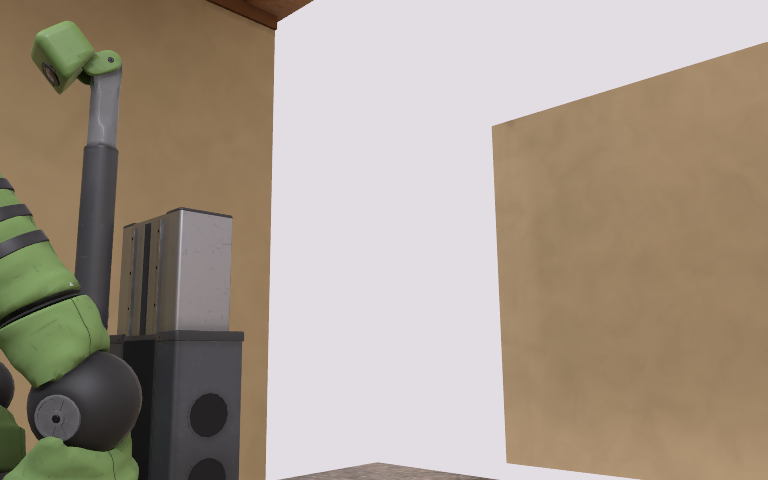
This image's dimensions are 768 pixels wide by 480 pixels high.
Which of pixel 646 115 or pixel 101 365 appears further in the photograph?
pixel 646 115

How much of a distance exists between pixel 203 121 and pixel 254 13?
0.921 m

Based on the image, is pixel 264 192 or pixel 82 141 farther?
pixel 264 192

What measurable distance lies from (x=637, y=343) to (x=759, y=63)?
2.428 metres

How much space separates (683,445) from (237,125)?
4176mm

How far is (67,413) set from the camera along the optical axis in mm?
682

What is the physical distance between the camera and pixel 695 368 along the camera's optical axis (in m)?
5.053

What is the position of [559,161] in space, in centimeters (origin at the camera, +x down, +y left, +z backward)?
(-75.3, -168.5, -612.6)

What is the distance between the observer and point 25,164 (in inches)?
125.66

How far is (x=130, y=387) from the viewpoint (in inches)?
28.84

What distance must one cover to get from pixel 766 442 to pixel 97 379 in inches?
204.67

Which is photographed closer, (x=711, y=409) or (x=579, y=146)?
(x=711, y=409)

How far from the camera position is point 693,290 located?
5.136 metres

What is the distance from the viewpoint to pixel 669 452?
5.111 metres

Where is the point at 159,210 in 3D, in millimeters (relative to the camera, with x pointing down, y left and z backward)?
(-170, 1294, -3678)

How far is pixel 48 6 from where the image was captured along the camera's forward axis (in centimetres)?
337.9

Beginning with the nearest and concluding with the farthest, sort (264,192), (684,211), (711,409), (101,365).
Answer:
(101,365)
(264,192)
(711,409)
(684,211)

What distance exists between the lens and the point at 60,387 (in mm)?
689

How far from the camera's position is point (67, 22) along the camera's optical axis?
996 millimetres

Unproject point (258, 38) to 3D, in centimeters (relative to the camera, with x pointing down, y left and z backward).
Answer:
(-138.1, 86.0, -437.4)

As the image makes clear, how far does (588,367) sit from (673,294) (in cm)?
98.4

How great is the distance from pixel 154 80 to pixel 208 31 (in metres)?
0.558

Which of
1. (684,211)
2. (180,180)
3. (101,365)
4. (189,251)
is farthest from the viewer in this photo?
(684,211)
